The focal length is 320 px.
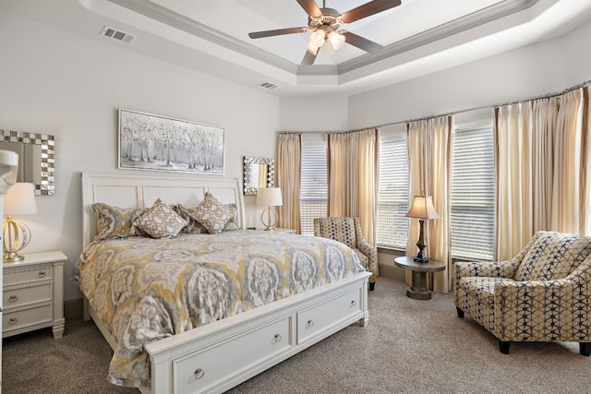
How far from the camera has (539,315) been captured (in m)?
2.63

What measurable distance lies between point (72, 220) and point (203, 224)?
54.4 inches

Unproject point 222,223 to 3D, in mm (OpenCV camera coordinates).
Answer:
(-920, 335, 3988)

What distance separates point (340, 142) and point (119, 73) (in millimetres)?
3410

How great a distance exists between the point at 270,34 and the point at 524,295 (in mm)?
3199

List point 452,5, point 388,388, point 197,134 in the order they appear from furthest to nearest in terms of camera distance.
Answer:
1. point 197,134
2. point 452,5
3. point 388,388

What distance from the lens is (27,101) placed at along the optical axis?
322cm

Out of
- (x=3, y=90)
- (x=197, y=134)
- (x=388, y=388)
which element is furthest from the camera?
(x=197, y=134)

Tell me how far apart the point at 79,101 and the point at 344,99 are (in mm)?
3949

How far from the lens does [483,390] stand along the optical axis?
7.20 feet

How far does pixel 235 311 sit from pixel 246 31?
3.55 meters

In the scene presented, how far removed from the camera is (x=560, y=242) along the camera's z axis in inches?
117

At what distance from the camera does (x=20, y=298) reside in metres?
2.75

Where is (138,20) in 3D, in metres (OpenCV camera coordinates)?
(-1.65, -1.86, 3.37)

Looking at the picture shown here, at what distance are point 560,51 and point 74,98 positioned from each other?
5406 mm

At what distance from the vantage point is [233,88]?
501 cm

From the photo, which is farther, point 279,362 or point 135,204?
point 135,204

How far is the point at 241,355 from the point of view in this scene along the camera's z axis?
7.16 feet

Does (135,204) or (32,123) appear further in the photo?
(135,204)

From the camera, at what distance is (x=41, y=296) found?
2.85 meters

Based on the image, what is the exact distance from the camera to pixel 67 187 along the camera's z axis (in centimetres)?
345

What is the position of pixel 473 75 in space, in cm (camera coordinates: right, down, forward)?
(235, -161, 421)
